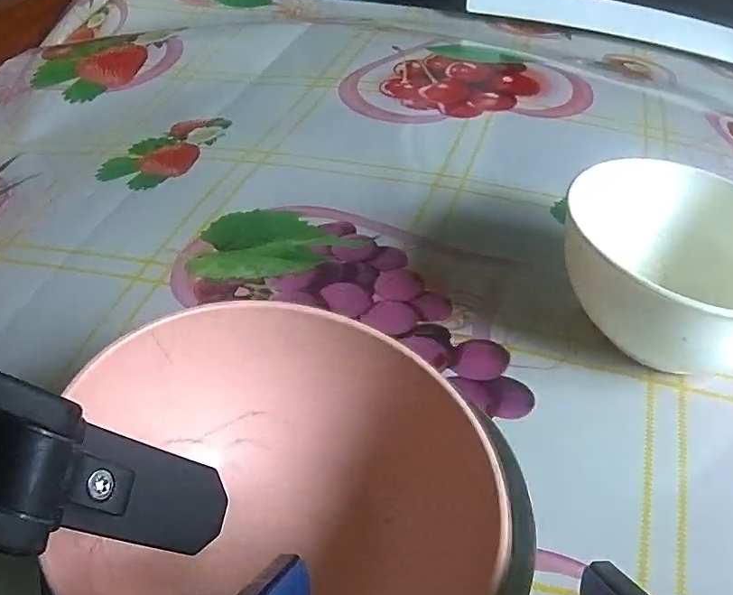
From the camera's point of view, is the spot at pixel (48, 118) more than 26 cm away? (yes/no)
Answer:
Yes.
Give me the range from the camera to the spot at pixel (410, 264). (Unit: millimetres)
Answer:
328
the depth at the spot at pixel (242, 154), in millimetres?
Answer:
421
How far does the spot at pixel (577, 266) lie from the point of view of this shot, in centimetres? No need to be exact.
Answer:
26
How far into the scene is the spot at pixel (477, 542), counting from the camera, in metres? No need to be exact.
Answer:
0.13
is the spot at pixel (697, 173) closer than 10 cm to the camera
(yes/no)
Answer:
No.
